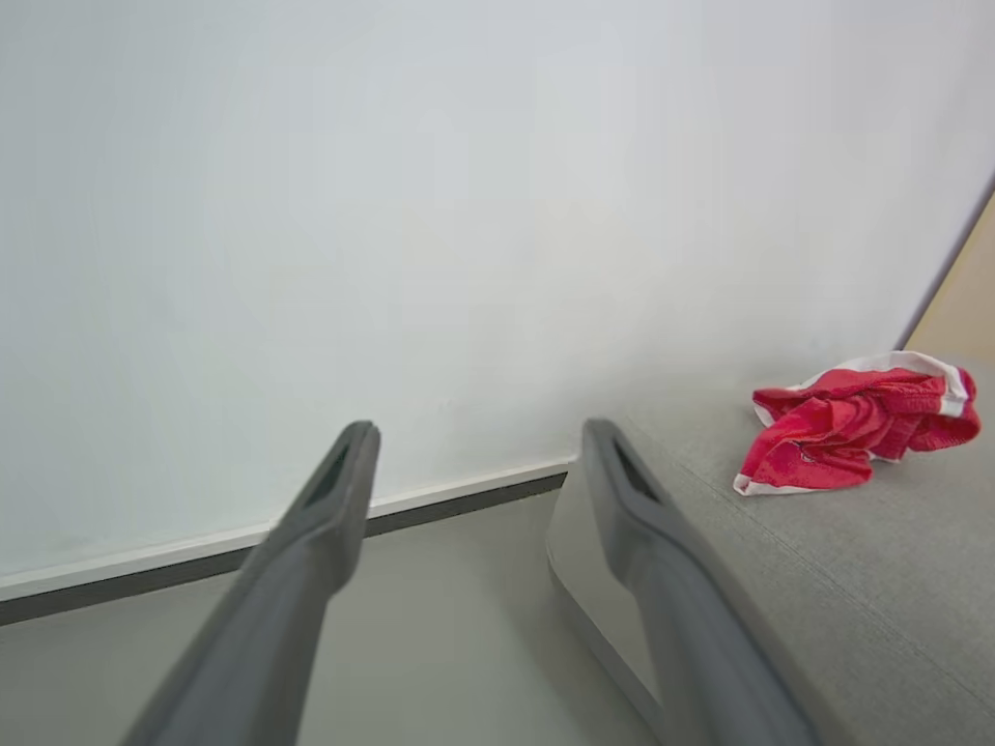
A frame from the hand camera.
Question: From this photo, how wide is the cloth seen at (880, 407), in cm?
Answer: 10.2

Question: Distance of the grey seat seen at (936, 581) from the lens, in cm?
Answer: 35.9

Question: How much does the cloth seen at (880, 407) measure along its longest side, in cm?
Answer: 19.3

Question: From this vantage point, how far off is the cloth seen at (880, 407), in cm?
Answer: 42.9

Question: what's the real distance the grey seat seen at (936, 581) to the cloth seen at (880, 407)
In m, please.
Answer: 0.142

